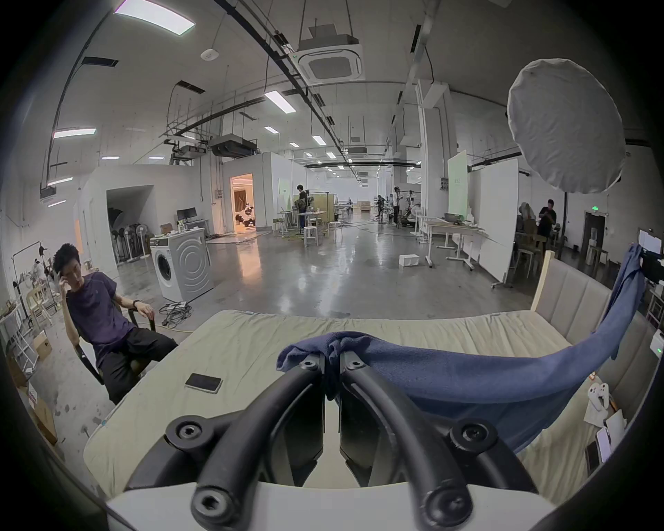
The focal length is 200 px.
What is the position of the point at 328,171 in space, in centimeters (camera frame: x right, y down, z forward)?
(-15.3, -347.1, 666.6)

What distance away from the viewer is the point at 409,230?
6151 mm

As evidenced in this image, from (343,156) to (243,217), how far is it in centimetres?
439.7

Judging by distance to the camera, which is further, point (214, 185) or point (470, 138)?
point (214, 185)

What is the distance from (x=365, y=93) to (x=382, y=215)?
13.919ft

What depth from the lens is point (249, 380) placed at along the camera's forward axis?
585 millimetres

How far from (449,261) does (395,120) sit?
547.4 cm

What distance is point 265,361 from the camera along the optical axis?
684mm

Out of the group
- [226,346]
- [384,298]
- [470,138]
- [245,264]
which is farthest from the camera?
[470,138]

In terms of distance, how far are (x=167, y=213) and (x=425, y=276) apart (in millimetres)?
7395

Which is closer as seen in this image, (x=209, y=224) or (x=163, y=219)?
(x=163, y=219)

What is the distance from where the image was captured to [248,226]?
22.942 feet

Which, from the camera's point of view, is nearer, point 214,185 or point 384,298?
point 384,298

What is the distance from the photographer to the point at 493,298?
1.89 metres

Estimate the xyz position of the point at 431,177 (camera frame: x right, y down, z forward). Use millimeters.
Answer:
(2842, -2529, 4813)

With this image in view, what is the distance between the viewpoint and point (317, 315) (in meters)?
1.90

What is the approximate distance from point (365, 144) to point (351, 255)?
541.2 cm

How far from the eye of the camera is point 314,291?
2.42 metres

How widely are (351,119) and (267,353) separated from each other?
25.921ft

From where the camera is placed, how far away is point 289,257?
12.667 ft

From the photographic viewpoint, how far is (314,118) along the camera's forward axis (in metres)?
5.57

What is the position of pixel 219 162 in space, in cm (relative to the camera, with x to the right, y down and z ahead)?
(-431.1, -395.5, 607.5)

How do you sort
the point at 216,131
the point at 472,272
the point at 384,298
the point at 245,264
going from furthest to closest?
1. the point at 216,131
2. the point at 245,264
3. the point at 472,272
4. the point at 384,298
